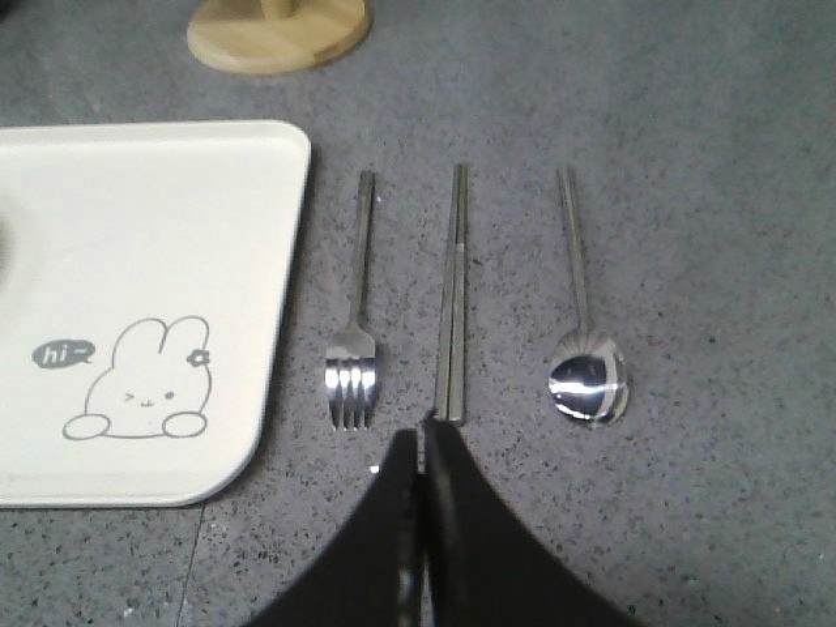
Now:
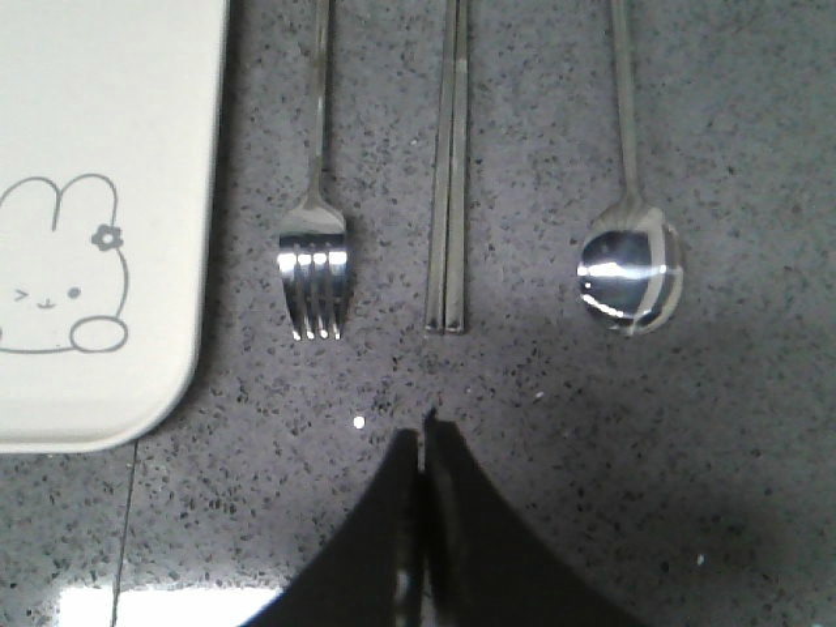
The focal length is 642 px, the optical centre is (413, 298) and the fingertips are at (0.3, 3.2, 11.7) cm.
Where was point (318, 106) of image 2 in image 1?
[358, 272]
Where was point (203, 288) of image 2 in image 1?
[267, 391]
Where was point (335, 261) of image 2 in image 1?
[366, 370]
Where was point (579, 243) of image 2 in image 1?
[550, 362]
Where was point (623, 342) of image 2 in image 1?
[587, 433]
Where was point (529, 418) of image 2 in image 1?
[516, 489]
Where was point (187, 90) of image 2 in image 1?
[266, 263]
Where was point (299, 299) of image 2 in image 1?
[338, 398]
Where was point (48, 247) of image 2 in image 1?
[154, 364]
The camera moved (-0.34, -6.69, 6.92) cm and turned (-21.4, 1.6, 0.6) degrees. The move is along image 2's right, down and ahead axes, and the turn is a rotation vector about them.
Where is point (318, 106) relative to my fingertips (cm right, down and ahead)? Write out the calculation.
Match in image 1: (358, 272)
Lens distortion: small
With the camera's turn undone = (358, 272) rotated by (21.4, -1.6, -0.6) degrees = (332, 16)
Parallax in y = 16 - 106 = -90 px
Pixels from centre = 16 - 298 = -282 px
Depth = (focal length · move down - pixels from centre · move ahead) / parallax = (642 · (-6.69) - (-282) · 6.92) / (-90) = (-4294.98 - (-1951.44)) / (-90) = -2343.54 / (-90) = 26.0 cm
Right of the camera = (x - centre x) · depth / focal length = (318 - 413) · 26.0 / 642 = -3.8 cm
Down from the camera = (y - centre y) · depth / focal length = (106 - 298) · 26.0 / 642 = -7.8 cm
From the fingertips = (right, down, depth) - fingertips = (-3.8, -7.8, 26.0) - (0.3, 3.2, 11.7) = (-4.1, -11.0, 14.3) cm
If I closed now, would that point be between the fingertips? no
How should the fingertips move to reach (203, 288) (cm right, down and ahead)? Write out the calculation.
Match in image 1: (267, 391)
Lens distortion: small
With the camera's turn undone = (267, 391) rotated by (21.4, -1.6, -0.6) degrees = (245, 149)
Parallax in y = 149 - 288 = -139 px
Pixels from centre = 149 - 298 = -149 px
Depth = (focal length · move down - pixels from centre · move ahead) / parallax = (642 · (-6.69) - (-149) · 6.92) / (-139) = (-4294.98 - (-1031.08)) / (-139) = -3263.9 / (-139) = 23.5 cm
Right of the camera = (x - centre x) · depth / focal length = (203 - 413) · 23.5 / 642 = -7.7 cm
Down from the camera = (y - centre y) · depth / focal length = (288 - 298) · 23.5 / 642 = -0.4 cm
From the fingertips = (right, down, depth) - fingertips = (-7.7, -0.4, 23.5) - (0.3, 3.2, 11.7) = (-8.0, -3.6, 11.8) cm
If I closed now, would that point be between the fingertips? no
